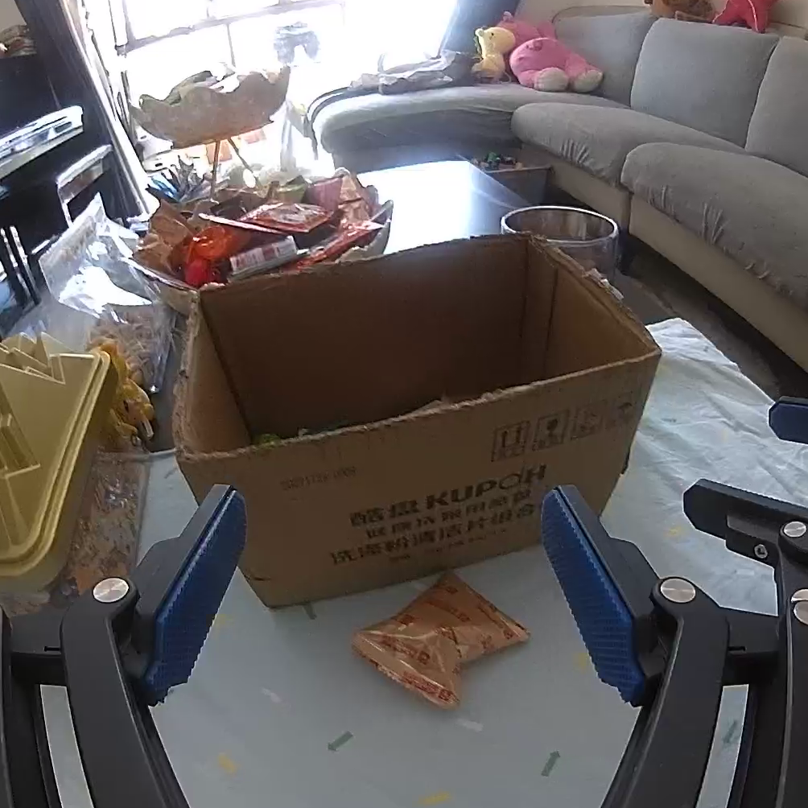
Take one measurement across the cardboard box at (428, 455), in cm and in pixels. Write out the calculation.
True size ≈ 19.9 cm
Edges: (388, 255), (451, 567)
Size in the image = sqrt((451 - 388)^2 + (567 - 255)^2) = 318 px
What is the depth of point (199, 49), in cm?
319.6
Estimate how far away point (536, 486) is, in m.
0.251
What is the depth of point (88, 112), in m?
1.879
